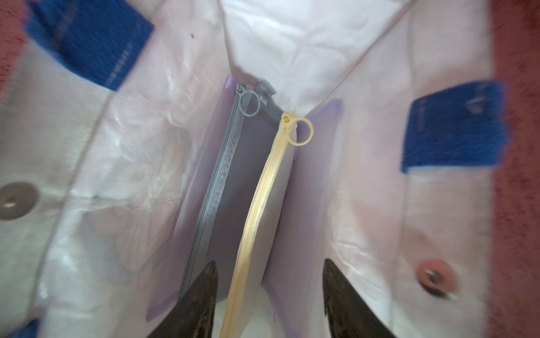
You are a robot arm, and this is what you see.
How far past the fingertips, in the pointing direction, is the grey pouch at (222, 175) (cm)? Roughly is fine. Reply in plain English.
Along where the gripper points, the separation between its tips and the grey pouch at (222, 175) is 11 centimetres.

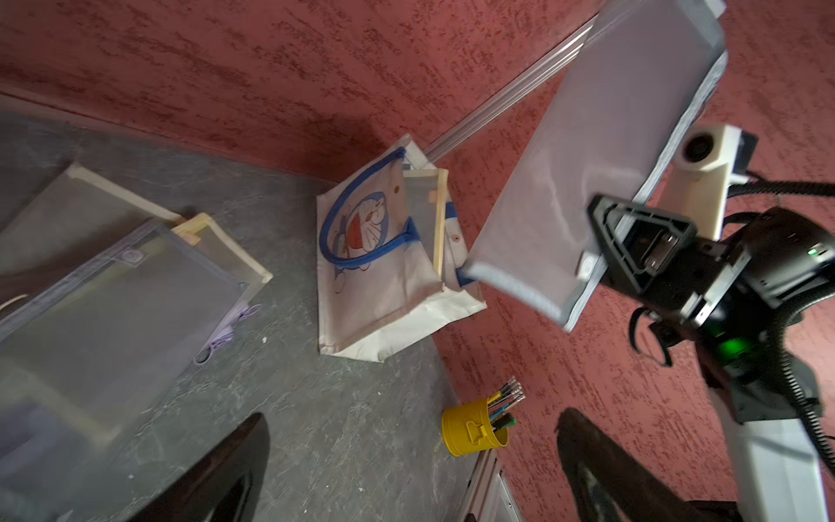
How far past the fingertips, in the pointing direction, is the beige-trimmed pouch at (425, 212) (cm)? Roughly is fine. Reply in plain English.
Along where the gripper points, the separation between its tips and the beige-trimmed pouch at (425, 212) is 43 centimetres.

